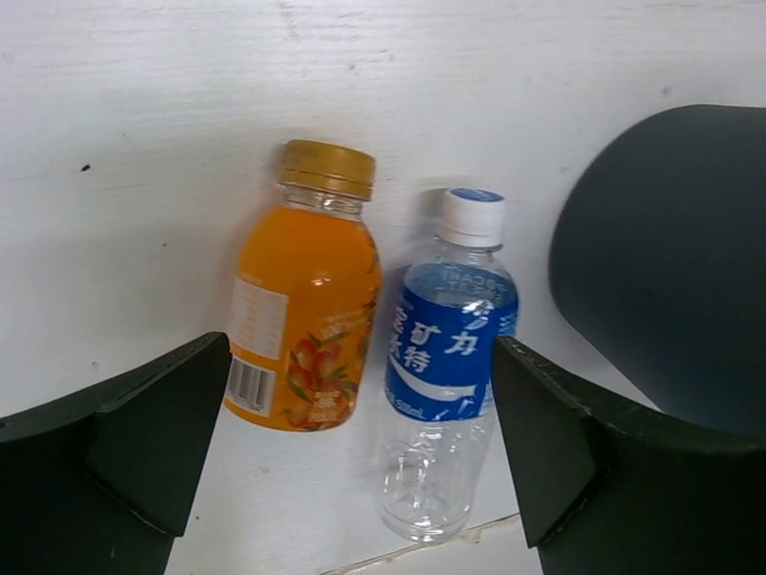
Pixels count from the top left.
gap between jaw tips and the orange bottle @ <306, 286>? approximately 4.0 centimetres
